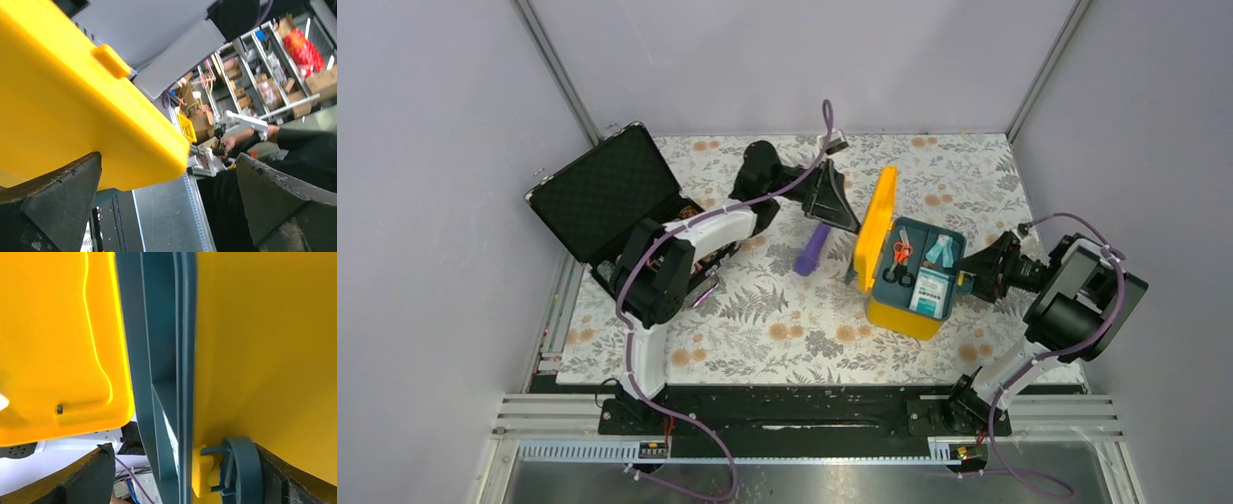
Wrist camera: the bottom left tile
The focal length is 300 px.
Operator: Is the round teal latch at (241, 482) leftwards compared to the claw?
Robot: No.
